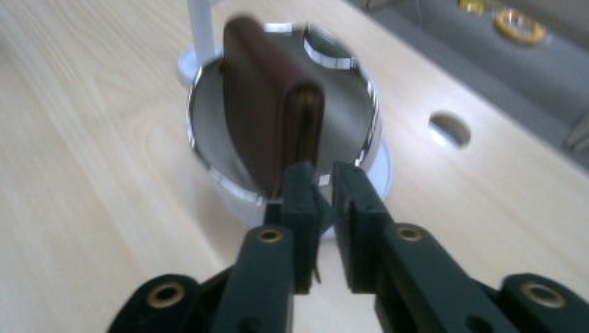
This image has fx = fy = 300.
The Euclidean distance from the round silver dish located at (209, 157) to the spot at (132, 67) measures 195 mm.
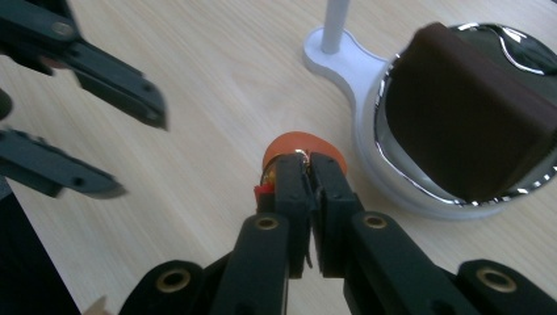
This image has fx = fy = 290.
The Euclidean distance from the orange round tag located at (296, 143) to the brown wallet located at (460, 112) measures 115 mm.
